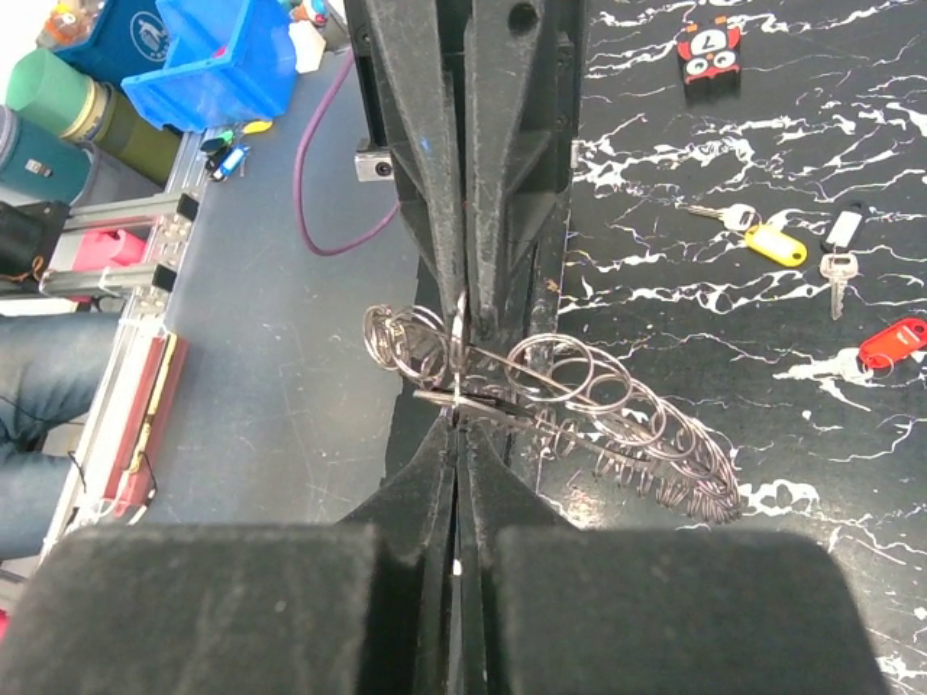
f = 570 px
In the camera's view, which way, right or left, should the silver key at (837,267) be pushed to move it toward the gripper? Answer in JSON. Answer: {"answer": "left"}
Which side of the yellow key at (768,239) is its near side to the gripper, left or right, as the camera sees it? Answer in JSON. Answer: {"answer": "left"}
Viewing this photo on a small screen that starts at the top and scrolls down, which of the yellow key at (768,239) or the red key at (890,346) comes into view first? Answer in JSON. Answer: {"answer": "the yellow key"}
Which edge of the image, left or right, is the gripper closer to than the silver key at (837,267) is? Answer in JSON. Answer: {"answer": "left"}
